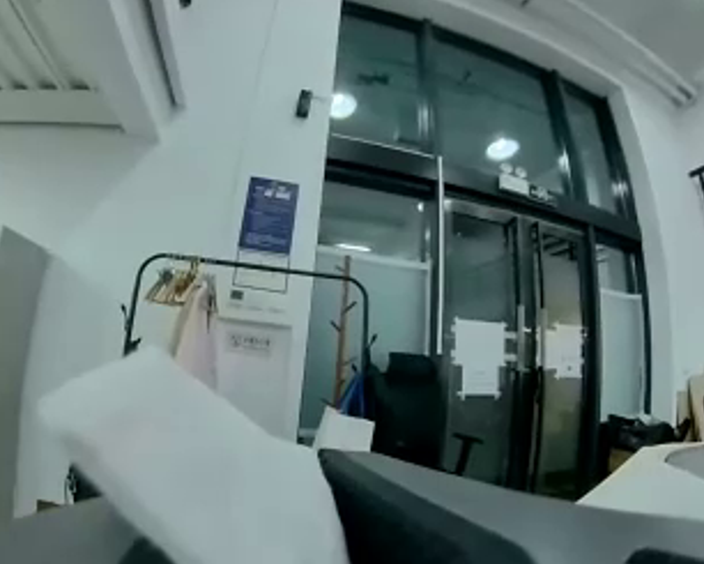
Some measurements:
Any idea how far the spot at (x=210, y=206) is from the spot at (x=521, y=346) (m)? The distance is about 2.49 m.
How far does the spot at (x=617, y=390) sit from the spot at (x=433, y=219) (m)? Roughly 2.53 m.
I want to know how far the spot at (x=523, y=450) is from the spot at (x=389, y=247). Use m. 1.93 m or so.
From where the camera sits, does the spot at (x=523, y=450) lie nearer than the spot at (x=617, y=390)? yes
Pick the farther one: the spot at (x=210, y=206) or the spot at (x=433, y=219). I'd go with the spot at (x=433, y=219).
